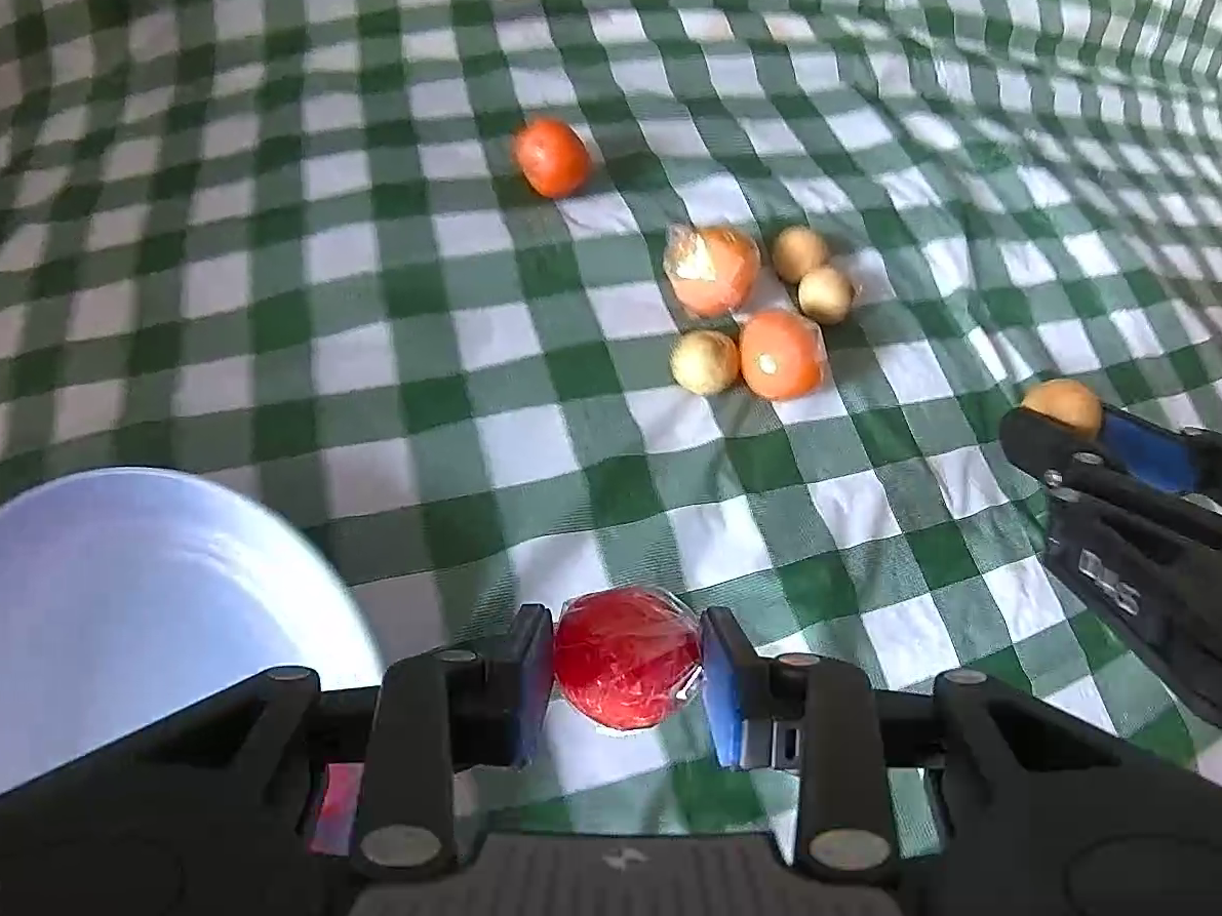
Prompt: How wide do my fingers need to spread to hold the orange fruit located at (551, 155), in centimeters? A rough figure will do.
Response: 3 centimeters

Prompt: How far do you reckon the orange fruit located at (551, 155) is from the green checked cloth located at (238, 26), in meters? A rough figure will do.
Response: 0.25 meters

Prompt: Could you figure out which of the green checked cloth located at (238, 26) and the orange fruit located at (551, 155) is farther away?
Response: The green checked cloth

